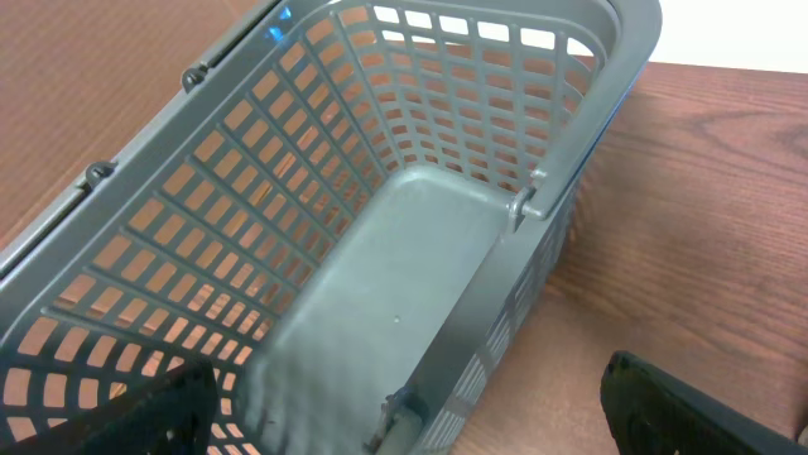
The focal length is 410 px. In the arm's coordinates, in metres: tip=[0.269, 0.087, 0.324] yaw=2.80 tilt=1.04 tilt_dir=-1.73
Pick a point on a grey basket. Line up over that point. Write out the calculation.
Grey basket: at (309, 239)
Going straight down, the gripper lands at: (452, 411)
Offset right in the picture ≈ -0.192 m
Offset up in the picture ≈ 0.212 m
Picture right, in the arm's axes = (cos(yaw), sin(yaw)) = (cos(2.80), sin(2.80)) = (-0.942, 0.335)
Picture up, in the arm's axes = (-sin(yaw), cos(yaw)) = (-0.335, -0.942)
Move = offset right * picture right + offset up * picture up = -0.192 * (-0.942, 0.335) + 0.212 * (-0.335, -0.942) = (0.110, -0.264) m
Goal = tip + move = (0.269, 0.087) + (0.110, -0.264) = (0.379, -0.177) m
Length of the move = sqrt(0.110^2 + (-0.264)^2) = 0.286 m
Lined up before moving (within 0.02 m)? 0.286 >= 0.02, so no
